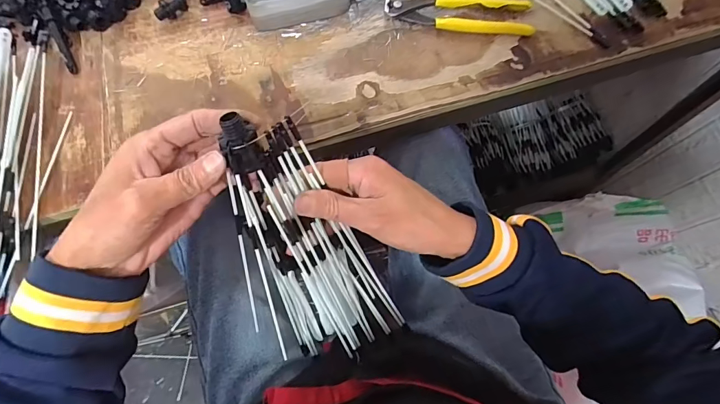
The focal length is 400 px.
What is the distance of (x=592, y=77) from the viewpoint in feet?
2.909

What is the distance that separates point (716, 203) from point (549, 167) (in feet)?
0.977

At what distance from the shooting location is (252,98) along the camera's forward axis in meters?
0.427

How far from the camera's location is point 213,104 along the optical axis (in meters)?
0.426

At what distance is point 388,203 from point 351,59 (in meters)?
0.226

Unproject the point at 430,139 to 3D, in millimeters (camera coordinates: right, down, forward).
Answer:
(83, -77, 487)

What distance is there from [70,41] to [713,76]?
0.917m

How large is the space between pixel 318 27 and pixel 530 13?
0.243 metres

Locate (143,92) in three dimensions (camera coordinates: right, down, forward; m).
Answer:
(-0.239, -0.121, 0.429)

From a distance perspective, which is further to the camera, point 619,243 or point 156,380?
point 156,380

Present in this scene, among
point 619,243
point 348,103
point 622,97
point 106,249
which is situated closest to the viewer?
point 106,249

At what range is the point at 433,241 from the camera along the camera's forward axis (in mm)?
299

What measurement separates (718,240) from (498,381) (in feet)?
1.935

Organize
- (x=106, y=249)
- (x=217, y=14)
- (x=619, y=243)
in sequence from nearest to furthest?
1. (x=106, y=249)
2. (x=217, y=14)
3. (x=619, y=243)

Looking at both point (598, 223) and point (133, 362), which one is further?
point (133, 362)

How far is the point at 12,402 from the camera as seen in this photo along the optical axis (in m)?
0.230

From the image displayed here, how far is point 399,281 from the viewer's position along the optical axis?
525mm

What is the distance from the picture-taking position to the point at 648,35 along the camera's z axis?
0.443 meters

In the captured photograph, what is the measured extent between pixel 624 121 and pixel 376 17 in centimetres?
66.1

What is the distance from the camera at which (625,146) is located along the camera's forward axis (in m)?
0.869

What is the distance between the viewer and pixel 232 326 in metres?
0.435

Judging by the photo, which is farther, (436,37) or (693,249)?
(693,249)

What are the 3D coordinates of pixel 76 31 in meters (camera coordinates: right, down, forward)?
(-0.331, -0.199, 0.448)
